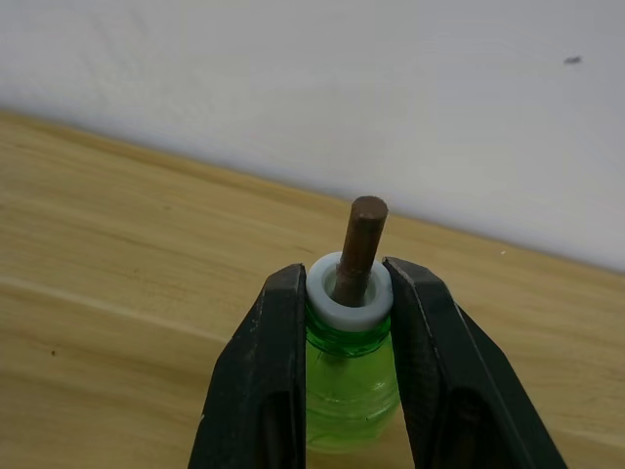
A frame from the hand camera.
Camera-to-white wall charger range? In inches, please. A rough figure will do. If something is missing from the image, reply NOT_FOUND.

NOT_FOUND

What's the camera's distance to the surface at x=161, y=174? In inches, please. A rough figure will do.

9in

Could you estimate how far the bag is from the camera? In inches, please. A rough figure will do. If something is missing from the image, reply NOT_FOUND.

NOT_FOUND

